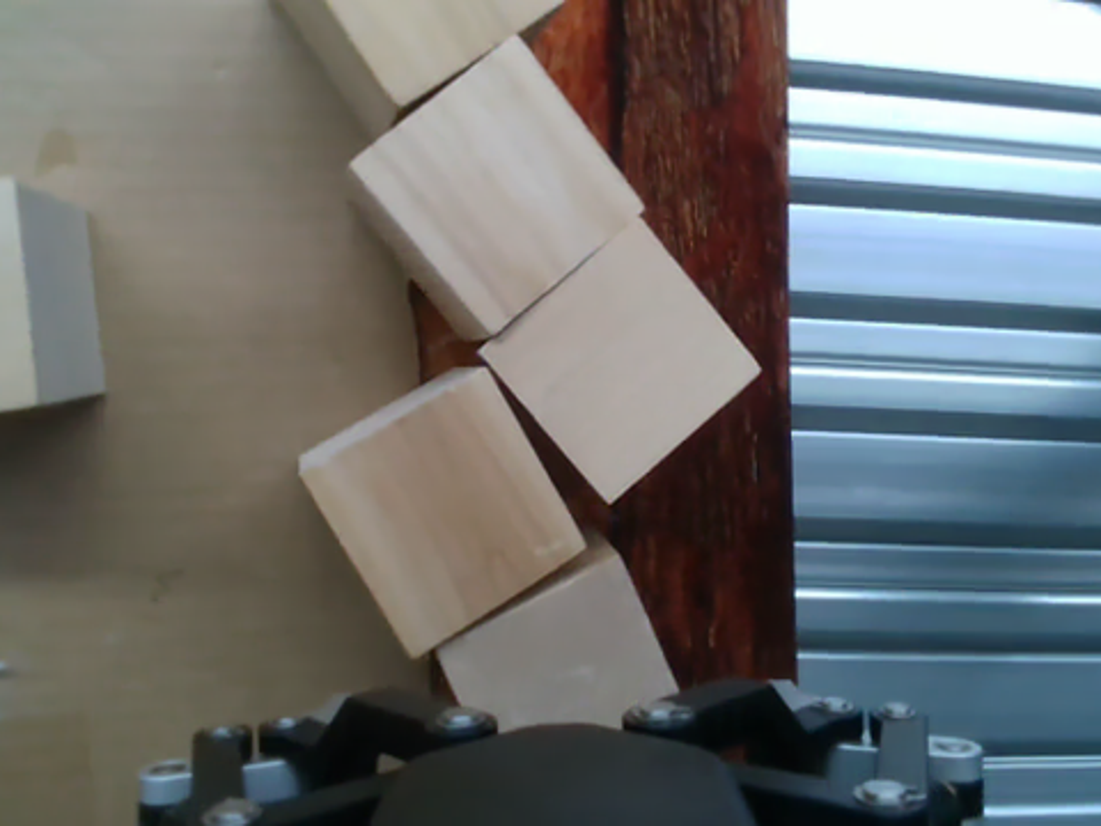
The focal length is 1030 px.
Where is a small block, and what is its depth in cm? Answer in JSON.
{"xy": [436, 496], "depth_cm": 28.7}
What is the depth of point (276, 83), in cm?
33.0
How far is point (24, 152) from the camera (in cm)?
32.0
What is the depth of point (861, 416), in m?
0.37
